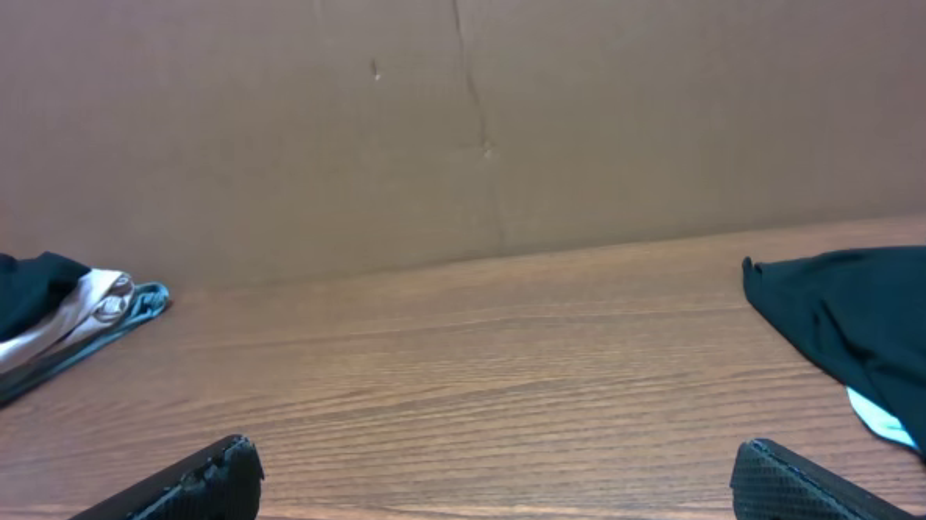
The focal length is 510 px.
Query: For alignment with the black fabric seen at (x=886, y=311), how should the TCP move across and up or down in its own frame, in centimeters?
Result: right 29.5, down 10.9
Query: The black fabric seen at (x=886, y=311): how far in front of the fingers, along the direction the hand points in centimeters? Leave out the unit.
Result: 26.6
